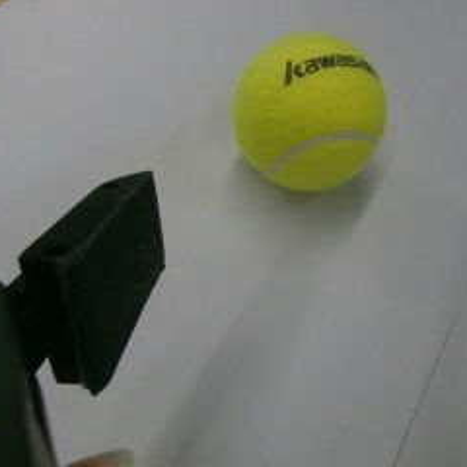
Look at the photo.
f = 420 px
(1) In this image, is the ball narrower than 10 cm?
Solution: yep
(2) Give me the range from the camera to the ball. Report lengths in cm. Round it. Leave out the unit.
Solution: 16
